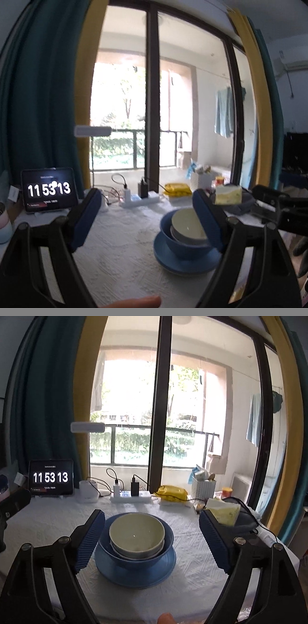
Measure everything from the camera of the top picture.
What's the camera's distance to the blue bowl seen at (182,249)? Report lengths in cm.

24.7

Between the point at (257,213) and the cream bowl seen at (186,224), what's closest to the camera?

cream bowl seen at (186,224)

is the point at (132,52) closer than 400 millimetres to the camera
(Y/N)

N.

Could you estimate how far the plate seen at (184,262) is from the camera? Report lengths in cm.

27.5

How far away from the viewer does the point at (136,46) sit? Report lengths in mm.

833

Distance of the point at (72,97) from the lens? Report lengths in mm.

477

